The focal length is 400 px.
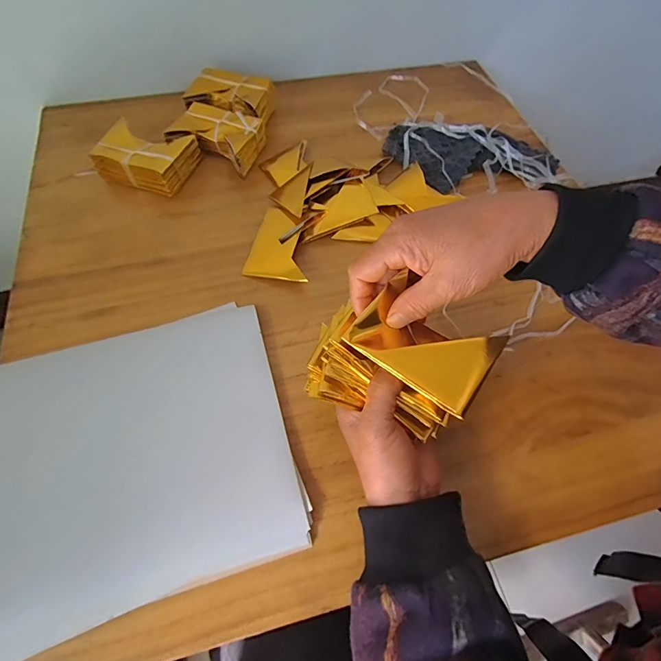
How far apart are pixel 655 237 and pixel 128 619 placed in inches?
16.38

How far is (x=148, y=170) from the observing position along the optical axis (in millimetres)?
451

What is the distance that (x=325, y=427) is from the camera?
1.145 ft

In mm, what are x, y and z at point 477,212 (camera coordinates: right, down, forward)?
(89, -71, 240)

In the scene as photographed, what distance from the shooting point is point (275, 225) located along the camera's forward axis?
0.444m

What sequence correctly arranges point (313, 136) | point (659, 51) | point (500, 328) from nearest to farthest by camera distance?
1. point (500, 328)
2. point (313, 136)
3. point (659, 51)

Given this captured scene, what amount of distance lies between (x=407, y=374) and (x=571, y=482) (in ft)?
0.607

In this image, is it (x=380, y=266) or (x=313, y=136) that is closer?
(x=380, y=266)

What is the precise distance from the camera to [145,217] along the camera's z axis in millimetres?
465

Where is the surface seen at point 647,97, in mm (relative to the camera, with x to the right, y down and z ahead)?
(716, -527, 893)

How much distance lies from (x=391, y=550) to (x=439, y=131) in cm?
49.8

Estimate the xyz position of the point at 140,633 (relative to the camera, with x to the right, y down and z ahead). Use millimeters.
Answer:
(-132, 210, 274)

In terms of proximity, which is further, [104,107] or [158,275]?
[104,107]

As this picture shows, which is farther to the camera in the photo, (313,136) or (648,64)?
(648,64)

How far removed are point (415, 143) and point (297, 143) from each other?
155 millimetres

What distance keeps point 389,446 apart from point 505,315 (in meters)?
0.228

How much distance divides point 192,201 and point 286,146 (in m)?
0.147

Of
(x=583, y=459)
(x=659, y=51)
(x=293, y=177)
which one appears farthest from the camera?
(x=659, y=51)

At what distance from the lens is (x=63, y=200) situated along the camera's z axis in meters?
0.466

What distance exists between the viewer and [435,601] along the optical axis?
0.764ft

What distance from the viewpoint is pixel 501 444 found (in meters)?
0.342

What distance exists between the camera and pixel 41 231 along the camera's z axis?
17.56 inches

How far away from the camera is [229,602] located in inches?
11.20
